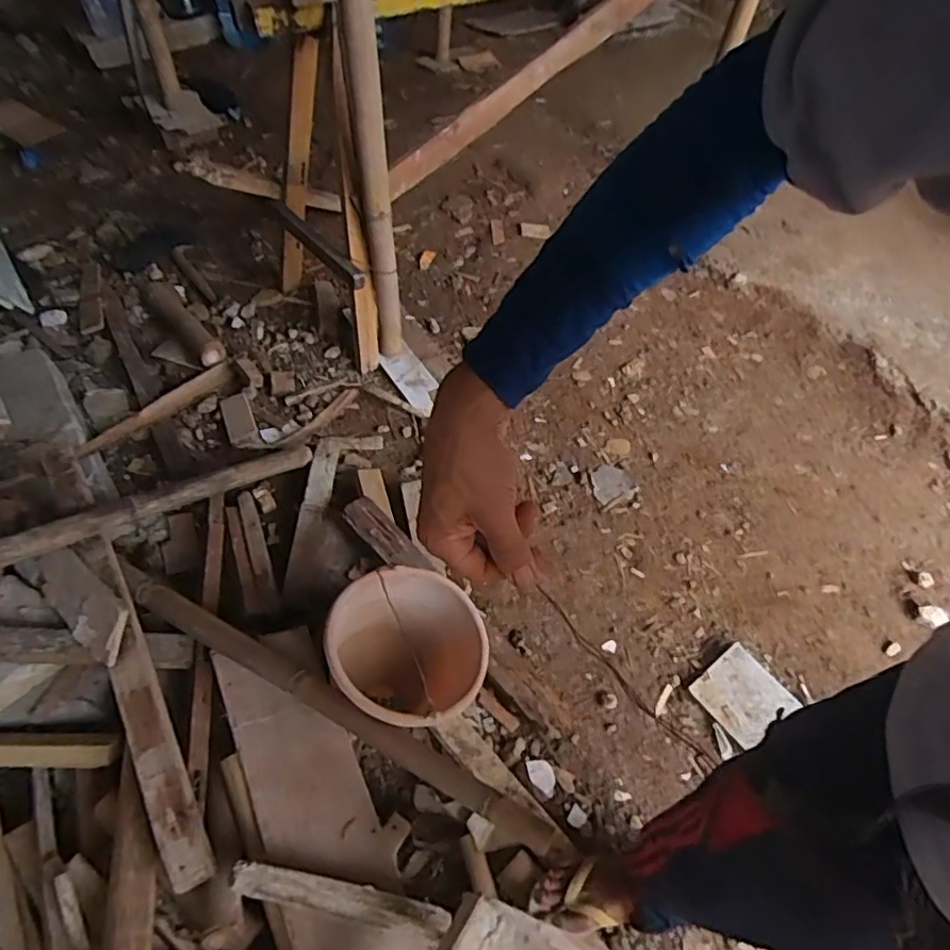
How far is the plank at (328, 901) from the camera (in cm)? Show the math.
Opposite edges: (232, 874), (450, 923)
Physical size ≈ 30.6 cm
Size in pixels = √((450 - 232)² + (923 - 874)²) = 223 px
Focal length ≈ 630 px
Distance from the camera = focal length × physical size / size in pixels = 630 × 30.6 / 223 = 86.4 cm
